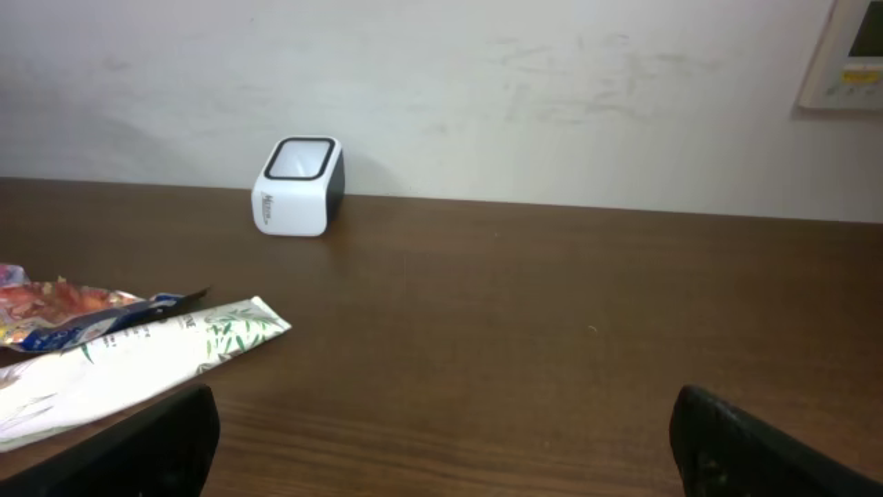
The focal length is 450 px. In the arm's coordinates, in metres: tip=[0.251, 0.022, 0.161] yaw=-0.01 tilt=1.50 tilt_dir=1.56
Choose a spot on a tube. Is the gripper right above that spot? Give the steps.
Tube: at (124, 366)
Going straight down, the gripper lands: below the picture
Offset right in the picture ≈ -0.215 m
Offset up in the picture ≈ 0.160 m
Picture right, in the arm's axes = (cos(yaw), sin(yaw)) = (cos(-0.01), sin(-0.01)) = (1.000, -0.010)
Picture up, in the arm's axes = (-sin(yaw), cos(yaw)) = (0.010, 1.000)
Move = offset right × picture right + offset up × picture up = -0.215 × (1.000, -0.010) + 0.160 × (0.010, 1.000) = (-0.213, 0.162) m
New position = tip + move = (0.251, 0.022) + (-0.213, 0.162) = (0.038, 0.184) m
Distance to move = √((-0.213)² + 0.162²) = 0.268 m
Lined up (within 0.02 m)? 0.268 ≥ 0.02, so no
